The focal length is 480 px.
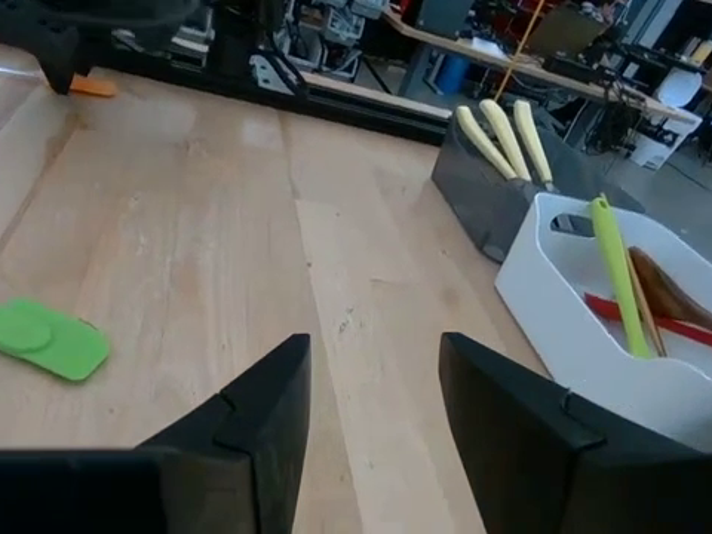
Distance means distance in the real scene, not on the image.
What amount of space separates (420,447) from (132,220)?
0.24 m

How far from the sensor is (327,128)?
581mm

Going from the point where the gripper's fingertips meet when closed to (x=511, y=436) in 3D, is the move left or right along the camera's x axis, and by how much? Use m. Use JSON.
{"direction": "right", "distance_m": 0.019}

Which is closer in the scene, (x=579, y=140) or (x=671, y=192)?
(x=579, y=140)

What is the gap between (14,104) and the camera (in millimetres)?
389

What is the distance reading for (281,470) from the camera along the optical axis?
2.86 inches

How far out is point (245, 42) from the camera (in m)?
0.53

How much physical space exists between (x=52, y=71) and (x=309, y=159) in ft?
0.78

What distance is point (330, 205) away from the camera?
0.43 m

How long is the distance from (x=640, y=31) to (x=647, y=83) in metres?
0.70

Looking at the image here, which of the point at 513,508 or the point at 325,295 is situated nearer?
the point at 513,508

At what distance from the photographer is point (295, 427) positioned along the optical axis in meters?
0.08

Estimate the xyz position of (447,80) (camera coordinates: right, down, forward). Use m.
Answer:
(0.617, -1.270, 3.333)

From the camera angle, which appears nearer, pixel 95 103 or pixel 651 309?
pixel 651 309

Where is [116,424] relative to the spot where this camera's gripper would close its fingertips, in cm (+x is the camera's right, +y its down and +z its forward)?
(-11.2, 5.1, 9.9)

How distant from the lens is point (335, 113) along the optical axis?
0.60 metres

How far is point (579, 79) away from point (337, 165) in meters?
2.36

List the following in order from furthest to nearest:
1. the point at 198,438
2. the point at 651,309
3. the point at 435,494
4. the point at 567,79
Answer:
the point at 567,79, the point at 651,309, the point at 435,494, the point at 198,438

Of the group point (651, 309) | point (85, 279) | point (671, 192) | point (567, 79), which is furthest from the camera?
point (671, 192)

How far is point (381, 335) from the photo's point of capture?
0.32 m

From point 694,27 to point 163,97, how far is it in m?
5.25

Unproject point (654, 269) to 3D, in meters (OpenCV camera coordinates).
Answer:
(0.220, 0.002, 0.367)

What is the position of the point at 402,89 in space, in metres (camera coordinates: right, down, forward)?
(0.246, -0.950, 2.607)

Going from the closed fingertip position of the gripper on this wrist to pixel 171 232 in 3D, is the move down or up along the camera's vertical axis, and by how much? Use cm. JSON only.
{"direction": "up", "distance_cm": 4.4}

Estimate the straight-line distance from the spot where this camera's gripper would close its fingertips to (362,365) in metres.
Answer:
0.18

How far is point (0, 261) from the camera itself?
0.26m

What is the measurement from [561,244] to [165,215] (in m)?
0.31
